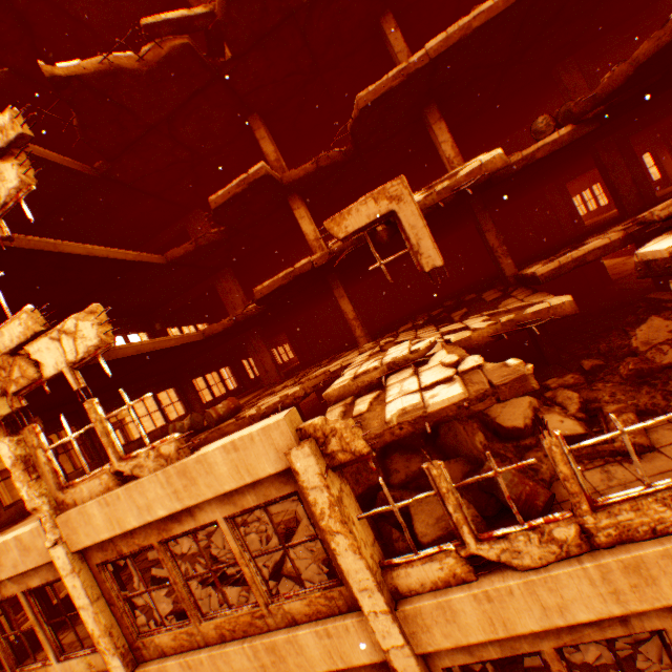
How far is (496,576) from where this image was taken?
4297 mm

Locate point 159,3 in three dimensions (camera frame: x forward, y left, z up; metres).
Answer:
(9.30, 4.90, 9.20)

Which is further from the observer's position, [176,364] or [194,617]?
[176,364]

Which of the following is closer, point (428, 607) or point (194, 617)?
point (428, 607)

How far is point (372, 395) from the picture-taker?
5398mm

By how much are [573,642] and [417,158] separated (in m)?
14.5

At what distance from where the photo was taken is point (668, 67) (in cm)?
701

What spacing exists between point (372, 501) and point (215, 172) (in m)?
13.2

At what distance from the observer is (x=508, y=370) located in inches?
163

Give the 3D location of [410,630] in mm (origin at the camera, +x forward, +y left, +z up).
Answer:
(4531, -998, -3972)

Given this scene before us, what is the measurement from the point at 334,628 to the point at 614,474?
4726 millimetres

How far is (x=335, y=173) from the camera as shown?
11492mm

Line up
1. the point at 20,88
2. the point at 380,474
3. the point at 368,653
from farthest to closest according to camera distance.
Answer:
the point at 20,88, the point at 380,474, the point at 368,653

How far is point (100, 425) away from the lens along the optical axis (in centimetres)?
552

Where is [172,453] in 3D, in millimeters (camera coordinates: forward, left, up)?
(5246, 2549, -1828)

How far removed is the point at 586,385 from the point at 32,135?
11.2 meters

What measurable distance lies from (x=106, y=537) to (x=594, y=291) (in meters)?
20.4

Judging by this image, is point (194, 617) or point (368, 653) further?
point (194, 617)

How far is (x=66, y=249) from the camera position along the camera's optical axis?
862 centimetres

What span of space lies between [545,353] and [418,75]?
28.0 feet

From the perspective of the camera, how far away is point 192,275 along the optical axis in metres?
14.3

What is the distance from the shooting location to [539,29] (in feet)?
29.9

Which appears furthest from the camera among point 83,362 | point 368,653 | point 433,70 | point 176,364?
point 176,364
